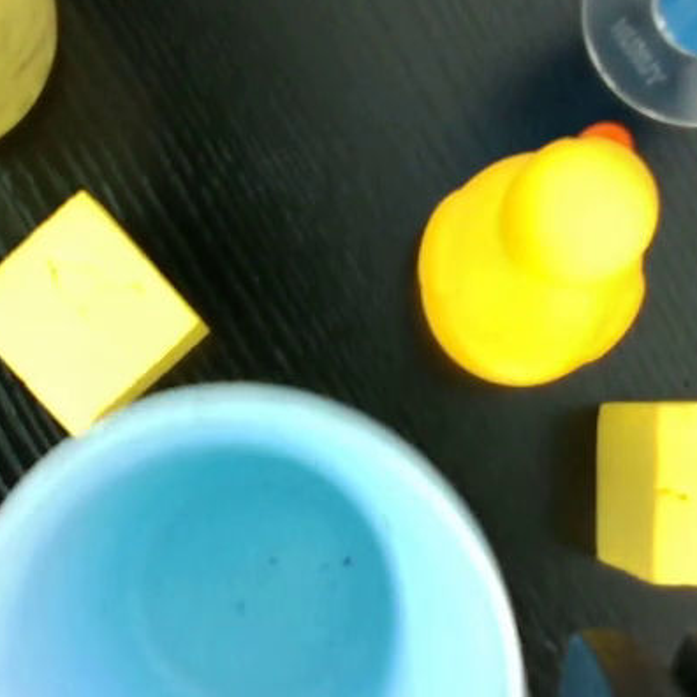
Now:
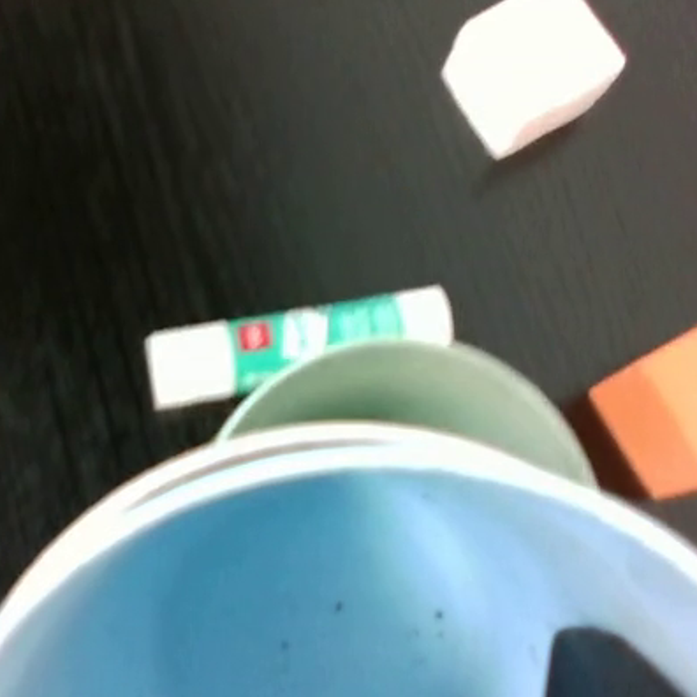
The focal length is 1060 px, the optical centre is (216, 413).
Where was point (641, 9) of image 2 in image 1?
out of view
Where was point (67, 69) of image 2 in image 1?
out of view
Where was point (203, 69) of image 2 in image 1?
out of view
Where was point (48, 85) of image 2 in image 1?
out of view
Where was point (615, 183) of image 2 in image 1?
out of view
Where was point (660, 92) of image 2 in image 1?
out of view
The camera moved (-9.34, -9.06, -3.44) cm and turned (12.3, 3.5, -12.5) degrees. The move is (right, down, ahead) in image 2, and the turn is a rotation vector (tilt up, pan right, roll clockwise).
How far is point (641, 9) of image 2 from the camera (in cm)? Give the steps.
In image 1: out of view, so can't triangulate
Estimated depth: about 36.4 cm
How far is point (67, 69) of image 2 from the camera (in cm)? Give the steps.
In image 1: out of view, so can't triangulate
Estimated depth: about 34.7 cm
